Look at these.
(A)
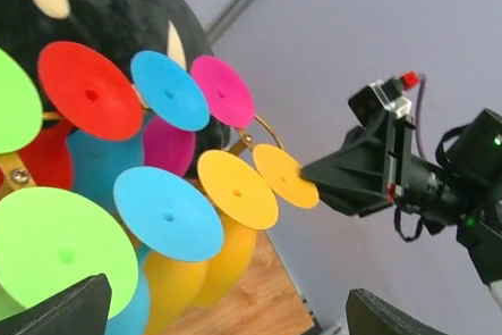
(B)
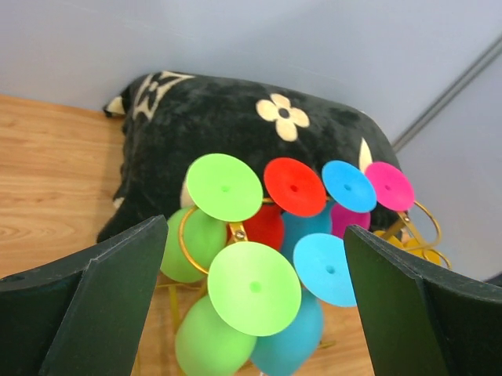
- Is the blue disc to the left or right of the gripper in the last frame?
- Right.
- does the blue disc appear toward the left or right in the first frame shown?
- Left.
